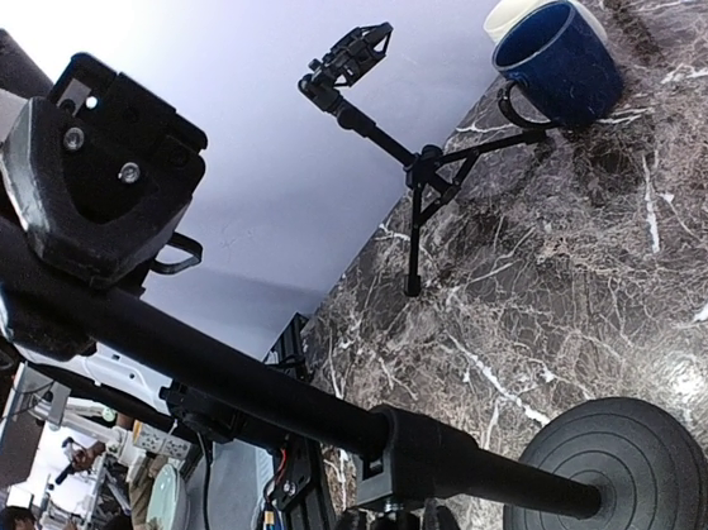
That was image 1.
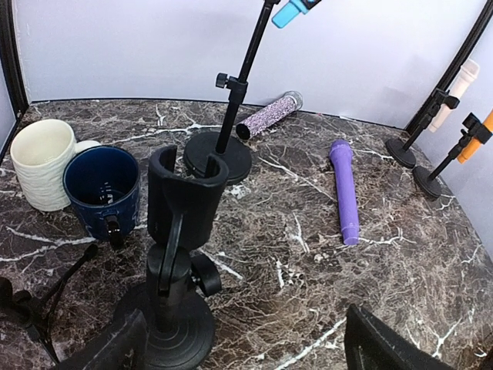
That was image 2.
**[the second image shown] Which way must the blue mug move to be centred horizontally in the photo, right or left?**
Right.

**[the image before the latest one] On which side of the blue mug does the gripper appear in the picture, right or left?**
Left.

